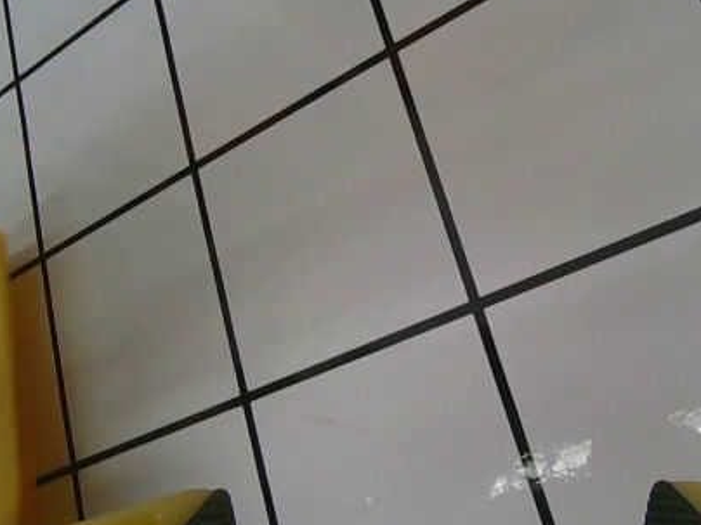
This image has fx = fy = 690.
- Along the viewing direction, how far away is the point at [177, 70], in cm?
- 31.0 cm
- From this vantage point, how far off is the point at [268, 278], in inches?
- 10.5 in
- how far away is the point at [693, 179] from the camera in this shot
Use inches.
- 7.5 in
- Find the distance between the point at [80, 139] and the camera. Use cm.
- 33.9 cm
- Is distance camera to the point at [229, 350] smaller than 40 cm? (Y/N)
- Y
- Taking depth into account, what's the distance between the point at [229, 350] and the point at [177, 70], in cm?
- 12.8 cm
